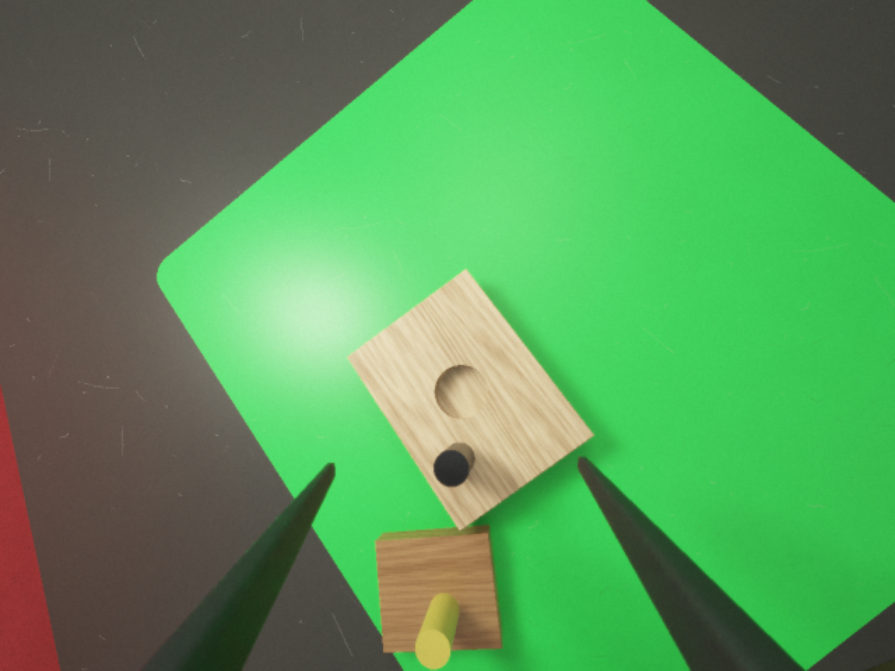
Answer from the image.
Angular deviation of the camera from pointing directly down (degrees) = 12
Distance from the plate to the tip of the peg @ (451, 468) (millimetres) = 32
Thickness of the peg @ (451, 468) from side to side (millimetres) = 16
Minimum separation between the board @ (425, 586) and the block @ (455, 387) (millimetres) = 4
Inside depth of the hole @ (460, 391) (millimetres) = 10
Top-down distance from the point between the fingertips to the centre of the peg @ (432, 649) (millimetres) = 85
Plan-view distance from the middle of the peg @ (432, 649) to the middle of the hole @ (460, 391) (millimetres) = 113
